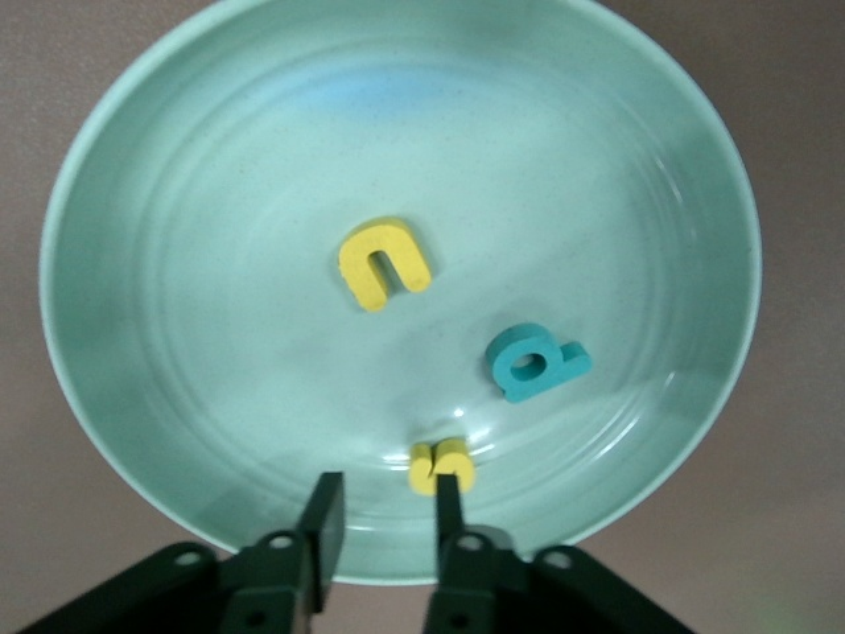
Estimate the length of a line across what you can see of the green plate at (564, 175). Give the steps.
Physical span ≈ 18.8 cm
Opposite edges: (41, 291), (758, 291)
Apparent span = 758 − 41 = 717 px
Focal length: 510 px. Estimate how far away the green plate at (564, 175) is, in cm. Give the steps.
Distance from the camera = focal length × physical span ÷ apparent span = 510 × 18.8 ÷ 717 = 13.4 cm
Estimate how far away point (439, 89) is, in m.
0.131
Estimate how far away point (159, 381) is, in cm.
16.3
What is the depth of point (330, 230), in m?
0.149
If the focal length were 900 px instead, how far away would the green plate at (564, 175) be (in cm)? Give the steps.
Distance from the camera = focal length × physical span ÷ apparent span = 900 × 18.8 ÷ 717 = 23.6 cm
